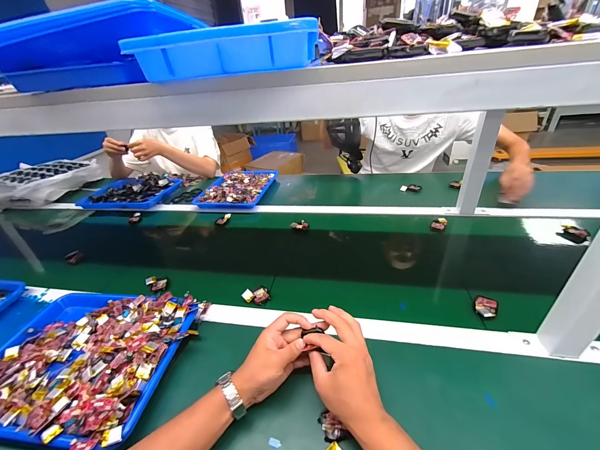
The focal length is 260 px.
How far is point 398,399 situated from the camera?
0.380m

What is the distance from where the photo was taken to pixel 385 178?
3.538ft

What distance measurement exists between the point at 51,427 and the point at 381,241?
111.9 cm

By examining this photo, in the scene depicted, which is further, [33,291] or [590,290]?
[33,291]

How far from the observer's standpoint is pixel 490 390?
0.370 m

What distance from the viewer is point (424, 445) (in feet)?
1.111

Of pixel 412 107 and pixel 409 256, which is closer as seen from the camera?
pixel 412 107

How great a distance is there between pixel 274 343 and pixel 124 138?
1265mm

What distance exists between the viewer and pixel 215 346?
19.41 inches

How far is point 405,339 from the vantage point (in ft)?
1.466

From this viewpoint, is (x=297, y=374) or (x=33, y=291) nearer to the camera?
(x=297, y=374)

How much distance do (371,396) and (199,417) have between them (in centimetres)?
21.4

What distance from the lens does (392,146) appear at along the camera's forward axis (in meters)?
1.049

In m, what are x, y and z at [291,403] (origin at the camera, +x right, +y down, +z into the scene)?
(-0.012, 0.257, 0.382)

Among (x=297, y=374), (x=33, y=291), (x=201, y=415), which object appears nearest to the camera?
(x=201, y=415)

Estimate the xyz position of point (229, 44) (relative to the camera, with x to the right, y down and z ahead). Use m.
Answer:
(-0.077, -0.198, 0.291)

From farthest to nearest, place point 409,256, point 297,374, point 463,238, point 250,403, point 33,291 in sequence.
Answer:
point 409,256
point 463,238
point 33,291
point 297,374
point 250,403

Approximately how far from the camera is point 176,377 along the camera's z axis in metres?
0.440

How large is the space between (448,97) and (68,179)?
1390mm

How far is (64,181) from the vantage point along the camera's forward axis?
1.095 metres

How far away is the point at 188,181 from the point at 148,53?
0.921m

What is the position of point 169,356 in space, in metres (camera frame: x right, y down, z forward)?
(-0.215, 0.217, 0.436)

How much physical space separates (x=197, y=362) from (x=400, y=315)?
40.3cm
